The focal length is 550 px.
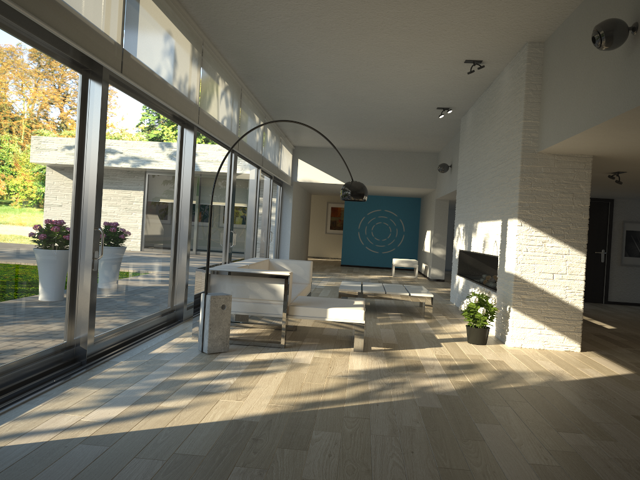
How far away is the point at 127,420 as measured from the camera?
2901 millimetres

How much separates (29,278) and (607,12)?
4.38 meters

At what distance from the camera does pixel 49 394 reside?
10.7ft

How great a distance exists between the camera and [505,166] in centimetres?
610

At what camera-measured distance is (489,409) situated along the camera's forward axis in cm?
346

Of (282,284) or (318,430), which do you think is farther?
(282,284)

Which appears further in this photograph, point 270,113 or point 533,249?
point 270,113

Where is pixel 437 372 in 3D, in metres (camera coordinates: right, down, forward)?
(0.91, 1.09, 4.31)

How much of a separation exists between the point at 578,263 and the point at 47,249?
4728mm

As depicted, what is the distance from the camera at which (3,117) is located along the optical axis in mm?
3117

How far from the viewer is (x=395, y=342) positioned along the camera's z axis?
214 inches

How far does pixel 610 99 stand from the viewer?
390 cm

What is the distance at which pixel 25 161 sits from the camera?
3.34 m

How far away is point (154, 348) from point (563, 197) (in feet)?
13.5

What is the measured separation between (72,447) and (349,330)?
372 cm

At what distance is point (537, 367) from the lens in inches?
186

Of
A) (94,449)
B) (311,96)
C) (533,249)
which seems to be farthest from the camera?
(311,96)

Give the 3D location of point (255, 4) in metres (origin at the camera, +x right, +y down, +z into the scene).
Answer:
(-0.58, -2.06, 5.00)

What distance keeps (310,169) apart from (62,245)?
9.89 metres

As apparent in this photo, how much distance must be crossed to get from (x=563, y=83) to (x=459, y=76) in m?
2.10

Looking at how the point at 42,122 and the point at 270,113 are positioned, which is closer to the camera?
the point at 42,122

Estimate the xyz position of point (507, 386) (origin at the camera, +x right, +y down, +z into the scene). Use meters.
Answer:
(1.36, 1.12, 4.03)

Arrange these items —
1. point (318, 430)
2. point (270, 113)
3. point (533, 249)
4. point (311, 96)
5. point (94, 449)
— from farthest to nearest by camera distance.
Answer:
point (270, 113)
point (311, 96)
point (533, 249)
point (318, 430)
point (94, 449)
